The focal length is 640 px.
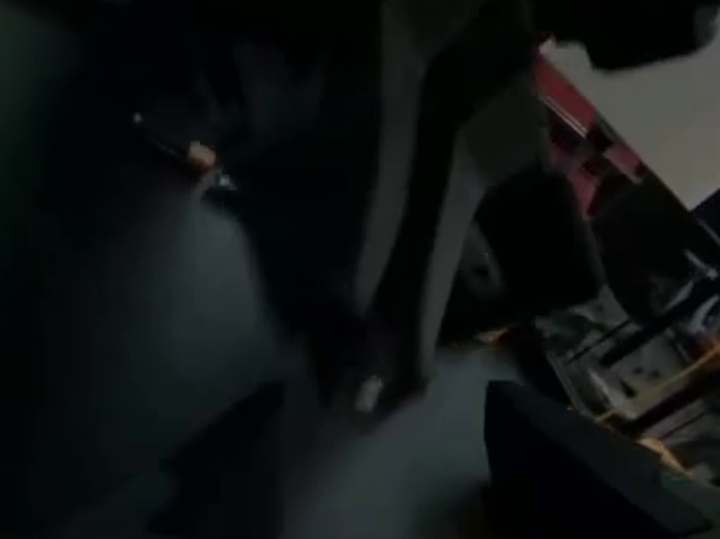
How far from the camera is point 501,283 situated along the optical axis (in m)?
0.188

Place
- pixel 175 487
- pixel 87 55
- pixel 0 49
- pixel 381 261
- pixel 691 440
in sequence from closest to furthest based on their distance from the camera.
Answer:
pixel 175 487 → pixel 381 261 → pixel 0 49 → pixel 87 55 → pixel 691 440

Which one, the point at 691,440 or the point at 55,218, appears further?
the point at 691,440

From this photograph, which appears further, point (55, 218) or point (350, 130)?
point (55, 218)

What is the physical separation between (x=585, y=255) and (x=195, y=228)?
0.211 meters

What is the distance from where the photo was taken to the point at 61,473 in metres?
0.190

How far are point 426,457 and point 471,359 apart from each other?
0.457 feet

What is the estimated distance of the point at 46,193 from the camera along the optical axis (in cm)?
26.5

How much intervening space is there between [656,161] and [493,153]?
1.027 ft

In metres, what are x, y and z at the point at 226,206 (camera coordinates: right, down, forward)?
(-0.076, -0.036, 0.363)

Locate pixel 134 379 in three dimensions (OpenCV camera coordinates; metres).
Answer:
(-0.085, 0.041, 0.234)

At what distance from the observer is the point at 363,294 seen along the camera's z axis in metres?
0.086

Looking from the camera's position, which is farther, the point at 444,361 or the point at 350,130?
the point at 444,361

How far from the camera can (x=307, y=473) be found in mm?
268

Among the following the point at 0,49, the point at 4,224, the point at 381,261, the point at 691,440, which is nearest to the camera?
the point at 381,261

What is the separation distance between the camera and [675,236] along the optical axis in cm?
362.7

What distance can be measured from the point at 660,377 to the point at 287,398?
11.960 feet

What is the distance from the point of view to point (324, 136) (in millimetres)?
95

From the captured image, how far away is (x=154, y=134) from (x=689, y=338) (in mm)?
3642

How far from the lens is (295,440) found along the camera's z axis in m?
0.277

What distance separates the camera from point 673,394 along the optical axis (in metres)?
3.184

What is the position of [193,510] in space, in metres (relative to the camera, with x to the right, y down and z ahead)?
(-0.017, 0.024, 0.061)

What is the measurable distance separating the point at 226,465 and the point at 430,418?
1.031ft
